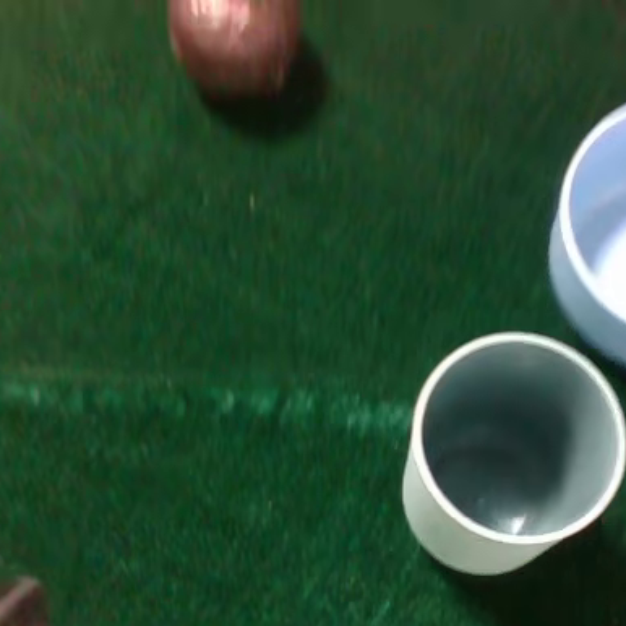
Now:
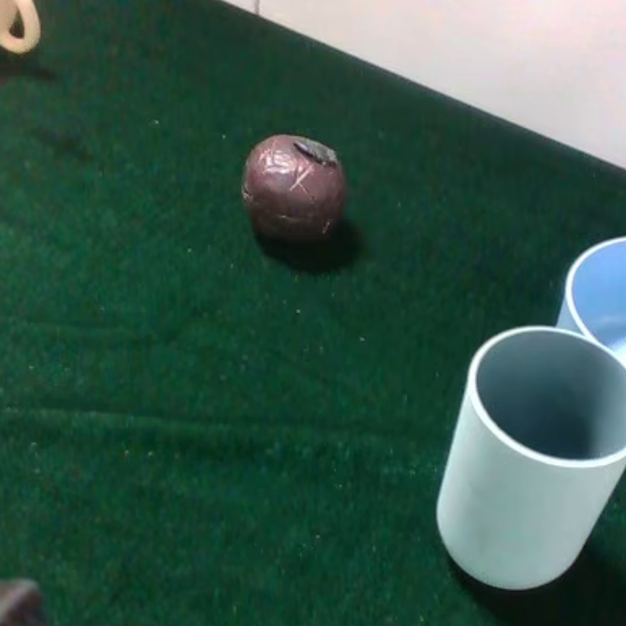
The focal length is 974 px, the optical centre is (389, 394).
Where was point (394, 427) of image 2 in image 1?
[363, 359]
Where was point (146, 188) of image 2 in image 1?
[59, 20]
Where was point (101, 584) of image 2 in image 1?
[55, 583]
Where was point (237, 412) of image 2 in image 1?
[186, 354]
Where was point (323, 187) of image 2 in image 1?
[265, 40]
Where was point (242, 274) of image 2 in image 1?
[182, 149]
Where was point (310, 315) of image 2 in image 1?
[265, 206]
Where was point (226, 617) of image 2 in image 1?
[185, 613]
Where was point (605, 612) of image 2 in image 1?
[582, 584]
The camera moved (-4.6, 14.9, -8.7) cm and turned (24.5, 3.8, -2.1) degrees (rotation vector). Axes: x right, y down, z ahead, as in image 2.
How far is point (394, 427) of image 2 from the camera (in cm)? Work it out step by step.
Match in image 1: (363, 359)
Lens distortion: small
With the camera's turn undone = (363, 359) rotated by (-24.5, -3.8, 2.1) degrees = (286, 795)
Shift in y = 795 - 427 = 368 px
Pixels from centre = 795 - 394 = 401 px
Depth = (focal length * move down - pixels from centre * move ahead) / shift = (974 * 14.9 - 401 * (-8.7)) / 368 = (14512.6 - (-3488.7)) / 368 = 18001.3 / 368 = 48.9 cm
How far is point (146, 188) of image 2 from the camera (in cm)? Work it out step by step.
Match in image 1: (59, 20)
Lens distortion: small
With the camera's turn undone = (59, 20) rotated by (-24.5, -3.8, 2.1) degrees = (16, 438)
Shift in y = 438 - 188 = 250 px
Pixels from centre = 438 - 394 = 44 px
Depth = (focal length * move down - pixels from centre * move ahead) / shift = (974 * 14.9 - 44 * (-8.7)) / 250 = (14512.6 - (-382.8)) / 250 = 14895.4 / 250 = 59.6 cm
